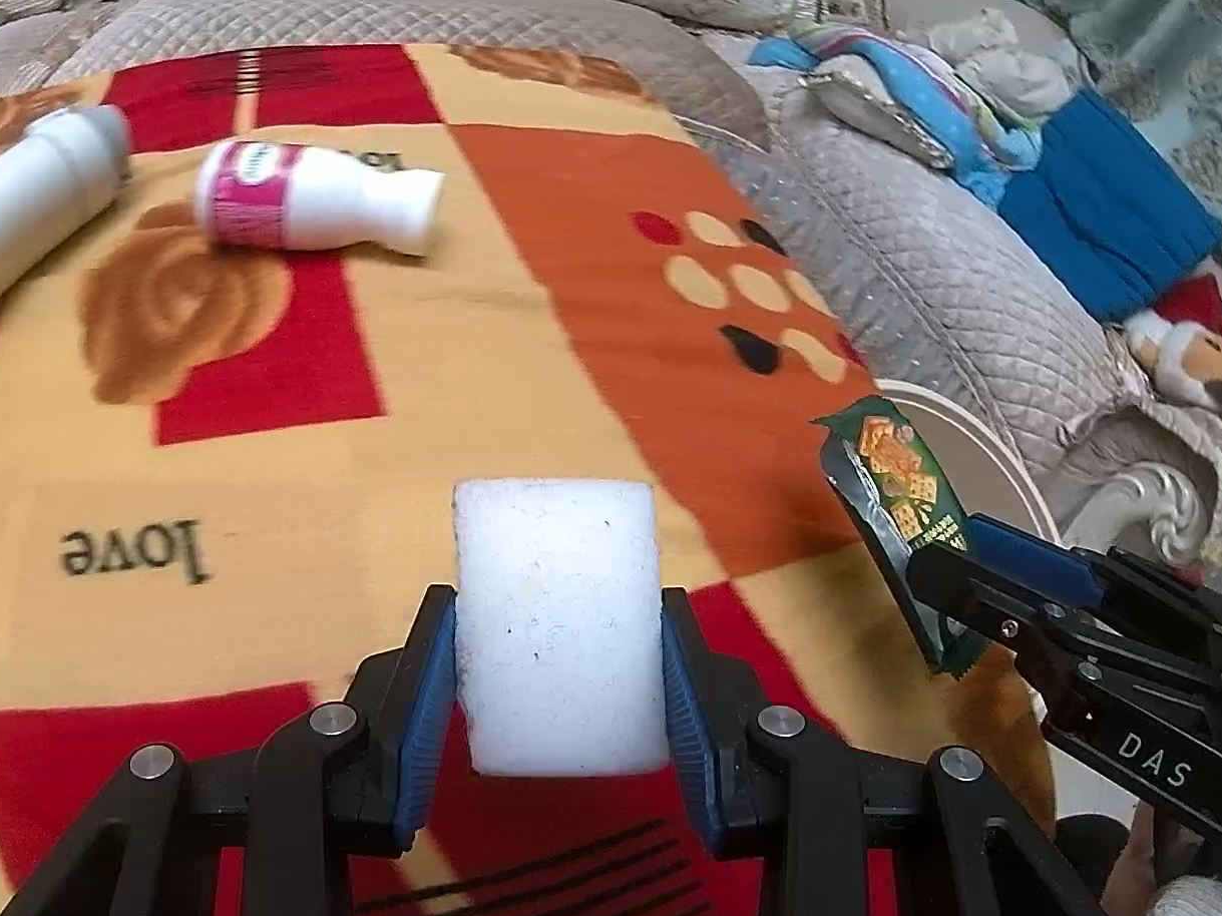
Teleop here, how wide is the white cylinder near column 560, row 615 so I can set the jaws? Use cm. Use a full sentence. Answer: The breadth of the white cylinder near column 560, row 615 is about 3.7 cm.
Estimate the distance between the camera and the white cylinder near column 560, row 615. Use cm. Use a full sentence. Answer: From the lens, the white cylinder near column 560, row 615 is about 10.8 cm away.
